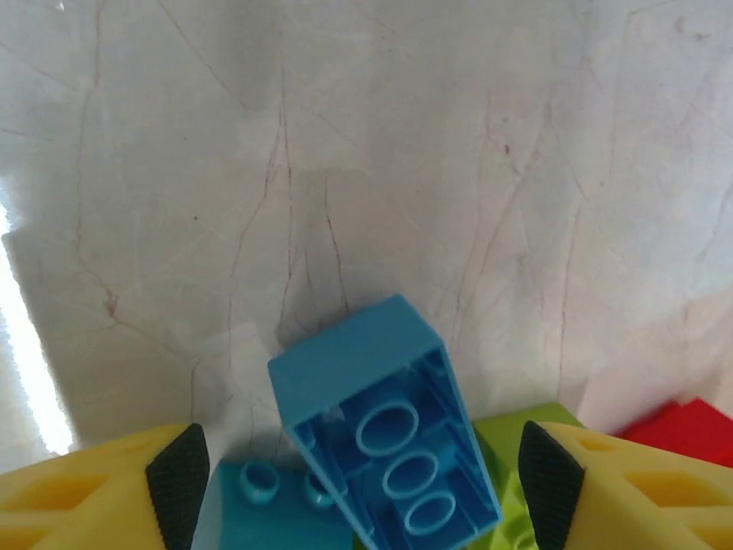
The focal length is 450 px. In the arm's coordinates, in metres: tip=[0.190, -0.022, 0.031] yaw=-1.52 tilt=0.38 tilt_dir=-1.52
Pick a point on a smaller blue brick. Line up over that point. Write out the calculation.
Smaller blue brick: at (266, 496)
Going straight down, the gripper lands at: (363, 446)
Gap right in the image ≈ -0.020 m
Gap up in the image ≈ -0.015 m
Image right, in the arm's axes = (cos(yaw), sin(yaw)) = (cos(-1.52), sin(-1.52)) = (0.051, -0.999)
Image up, in the arm's axes = (-sin(yaw), cos(yaw)) = (0.999, 0.051)
Move = gap right · image right + gap up · image up = -0.020 · (0.051, -0.999) + (-0.015) · (0.999, 0.051) = (-0.016, 0.019) m
New position = tip + move = (0.190, -0.022) + (-0.016, 0.019) = (0.174, -0.003) m
Length of the move = √((-0.016)² + 0.019²) = 0.025 m
Lined up already (within 0.02 m)? 0.025 ≥ 0.02, so no
